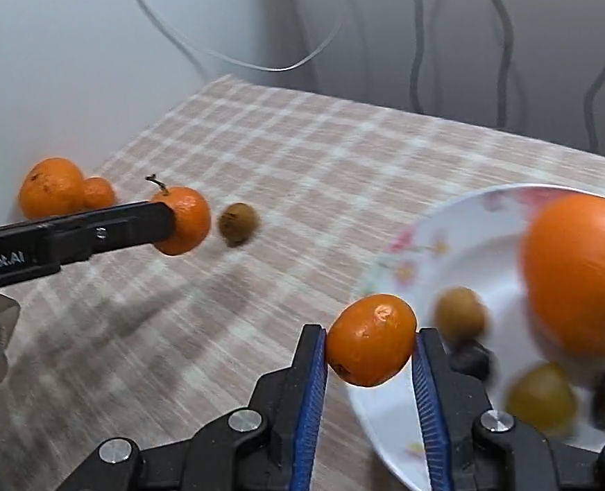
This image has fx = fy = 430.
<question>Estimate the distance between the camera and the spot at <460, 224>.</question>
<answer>0.213 m</answer>
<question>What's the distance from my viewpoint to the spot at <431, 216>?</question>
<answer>0.214 m</answer>
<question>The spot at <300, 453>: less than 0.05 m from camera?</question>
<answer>no</answer>
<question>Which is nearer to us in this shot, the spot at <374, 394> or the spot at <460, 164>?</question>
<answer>the spot at <374, 394></answer>
